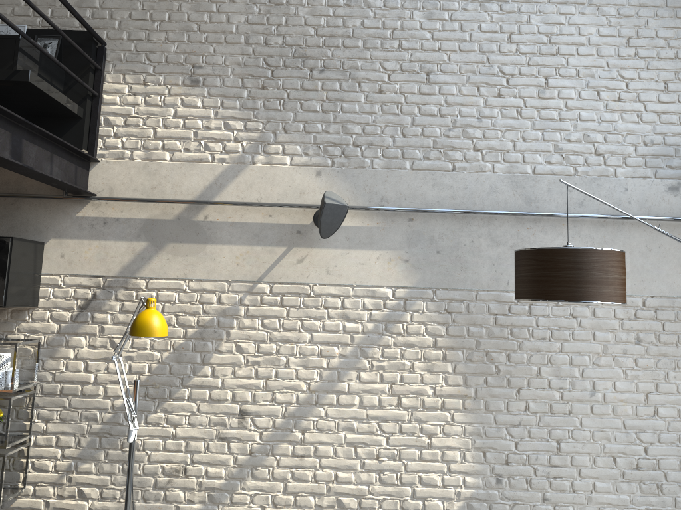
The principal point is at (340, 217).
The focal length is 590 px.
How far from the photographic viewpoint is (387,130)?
13.1ft

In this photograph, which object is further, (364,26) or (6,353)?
(364,26)

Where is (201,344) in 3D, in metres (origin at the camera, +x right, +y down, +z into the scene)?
(-0.90, 0.83, 3.81)

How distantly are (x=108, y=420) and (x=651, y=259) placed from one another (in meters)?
3.68

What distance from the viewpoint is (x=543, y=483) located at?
3696 millimetres

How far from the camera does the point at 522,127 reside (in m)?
4.00

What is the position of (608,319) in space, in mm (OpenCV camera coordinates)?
(1744, 668, 3835)

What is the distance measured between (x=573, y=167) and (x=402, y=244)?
1276 millimetres

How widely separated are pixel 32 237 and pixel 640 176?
408 cm

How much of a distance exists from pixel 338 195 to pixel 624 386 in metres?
2.21

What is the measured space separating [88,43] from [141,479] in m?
2.87

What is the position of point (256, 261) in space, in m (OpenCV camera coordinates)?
(-0.55, 0.29, 3.88)

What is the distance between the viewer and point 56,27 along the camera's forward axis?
11.1 ft

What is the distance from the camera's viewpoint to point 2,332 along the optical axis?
3.83m

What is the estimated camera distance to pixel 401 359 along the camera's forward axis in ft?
12.5

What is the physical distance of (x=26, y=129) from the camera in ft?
10.4

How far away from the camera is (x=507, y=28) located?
409 centimetres

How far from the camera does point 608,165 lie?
13.0 feet

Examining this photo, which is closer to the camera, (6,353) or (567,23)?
(6,353)

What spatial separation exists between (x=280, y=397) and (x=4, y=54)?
2628 mm

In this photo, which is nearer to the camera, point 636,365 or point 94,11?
point 636,365
